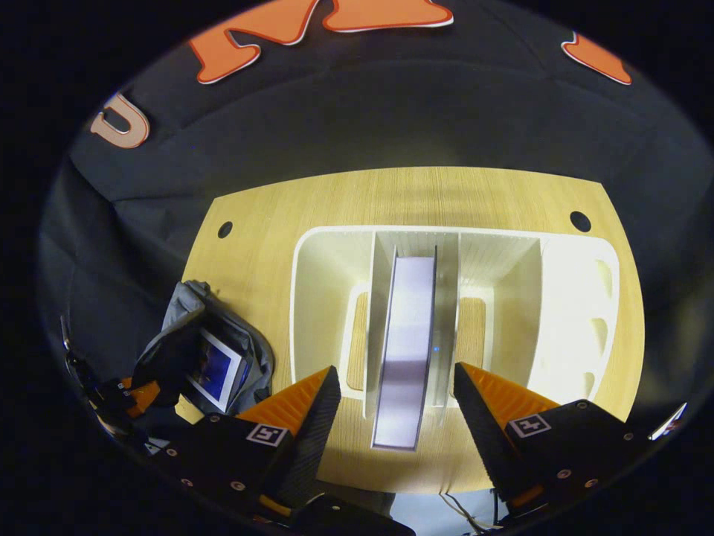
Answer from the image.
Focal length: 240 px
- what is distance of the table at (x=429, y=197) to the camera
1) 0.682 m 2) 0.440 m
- 2
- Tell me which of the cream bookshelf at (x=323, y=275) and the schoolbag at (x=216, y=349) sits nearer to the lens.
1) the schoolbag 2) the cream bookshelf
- 2
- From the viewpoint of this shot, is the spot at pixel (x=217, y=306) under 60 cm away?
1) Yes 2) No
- 1
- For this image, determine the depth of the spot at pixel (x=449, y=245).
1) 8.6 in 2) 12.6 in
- 1
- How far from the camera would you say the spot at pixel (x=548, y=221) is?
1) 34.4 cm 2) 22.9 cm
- 1
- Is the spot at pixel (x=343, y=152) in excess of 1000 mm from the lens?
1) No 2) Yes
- 1
